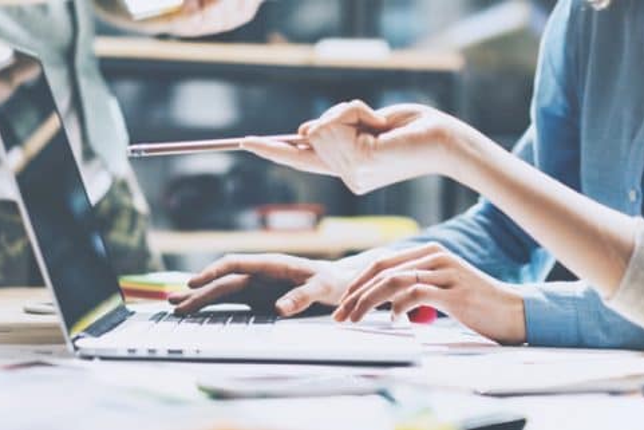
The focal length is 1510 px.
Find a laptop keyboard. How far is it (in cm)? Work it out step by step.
Pixel: (212, 319)
Edge pixels: (150, 319), (276, 319)
Span in pixels = 276 − 150 = 126 px
Actual span ≈ 9.6 cm
Distance from the camera = focal length × actual span ÷ span in pixels = 1510 × 9.6 ÷ 126 = 115.0 cm
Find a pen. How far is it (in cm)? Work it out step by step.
Pixel: (202, 146)
Edge pixels: (127, 152), (307, 141)
Span in pixels = √((307 − 127)² + (152 − 141)²) = 180 px
Actual span ≈ 13.7 cm
Distance from the camera = focal length × actual span ÷ span in pixels = 1510 × 13.7 ÷ 180 = 114.9 cm
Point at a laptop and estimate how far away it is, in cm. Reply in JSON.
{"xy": [89, 249], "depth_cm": 115.1}
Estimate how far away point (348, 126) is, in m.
1.05
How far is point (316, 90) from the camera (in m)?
2.29
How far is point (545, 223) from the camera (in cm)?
100.2
